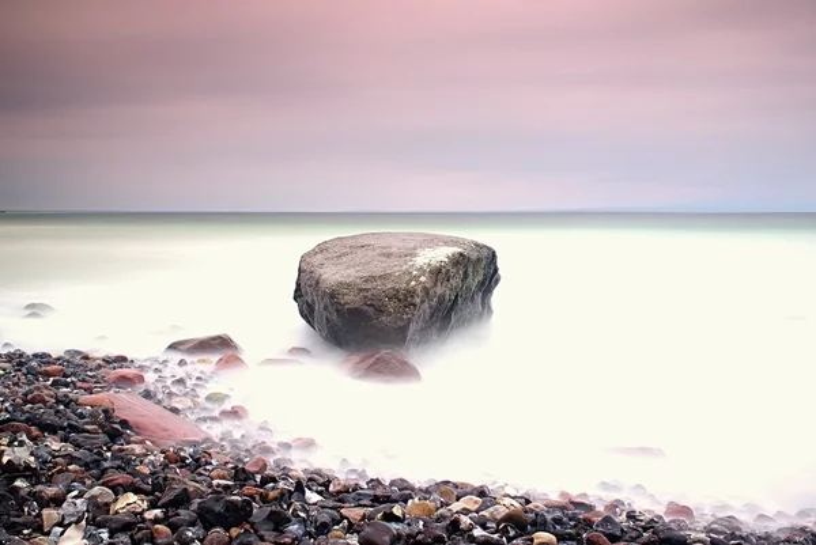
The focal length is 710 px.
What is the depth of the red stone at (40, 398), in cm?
408.6
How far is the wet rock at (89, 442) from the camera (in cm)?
350.6
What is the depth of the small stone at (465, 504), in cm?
310.4
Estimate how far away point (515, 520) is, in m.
2.918
